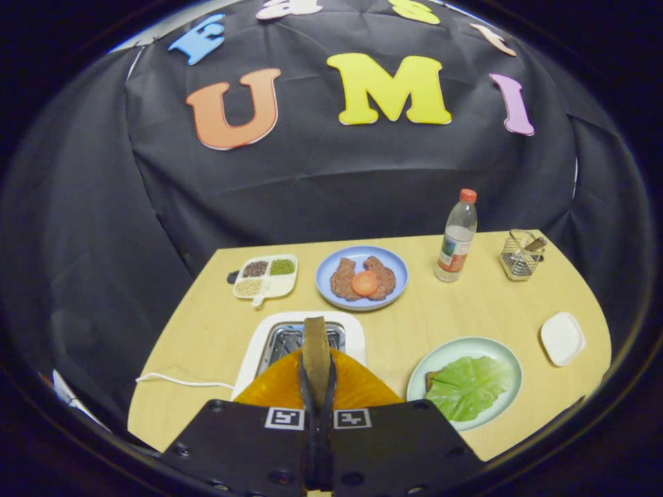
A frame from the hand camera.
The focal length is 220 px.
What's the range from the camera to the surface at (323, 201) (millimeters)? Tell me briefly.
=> Seen from the camera, the surface at (323, 201) lies at a depth of 687 mm.
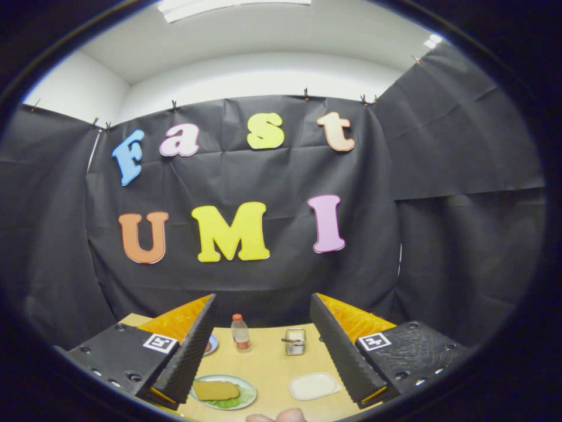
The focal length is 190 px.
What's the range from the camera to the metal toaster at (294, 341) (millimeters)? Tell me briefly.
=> Seen from the camera, the metal toaster at (294, 341) lies at a depth of 481 mm.
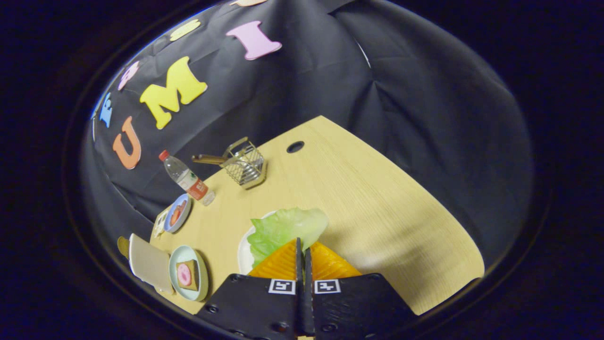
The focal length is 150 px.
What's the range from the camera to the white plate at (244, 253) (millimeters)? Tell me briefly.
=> Seen from the camera, the white plate at (244, 253) lies at a depth of 212 mm.
